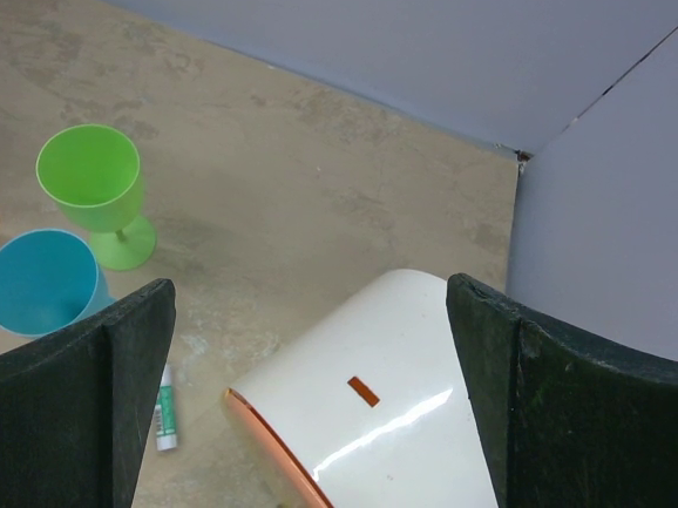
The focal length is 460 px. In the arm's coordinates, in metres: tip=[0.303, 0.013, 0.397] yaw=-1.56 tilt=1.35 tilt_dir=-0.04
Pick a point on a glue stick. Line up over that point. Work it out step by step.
Glue stick: at (165, 425)
Going straight down, the gripper lands at: (259, 372)
Offset right in the picture: about -0.076 m
Offset up in the picture: about -0.024 m
Picture right, in the arm's axes = (cos(yaw), sin(yaw)) = (cos(-1.56), sin(-1.56)) = (0.011, -1.000)
Picture up, in the arm's axes = (-sin(yaw), cos(yaw)) = (1.000, 0.011)
Move = offset right * picture right + offset up * picture up = -0.076 * (0.011, -1.000) + (-0.024) * (1.000, 0.011) = (-0.025, 0.076) m
Goal = tip + move = (0.303, 0.013) + (-0.025, 0.076) = (0.278, 0.089) m
Length of the move = sqrt((-0.025)^2 + 0.076^2) = 0.080 m
Lined up before the move (within 0.02 m)? 0.080 >= 0.02, so no
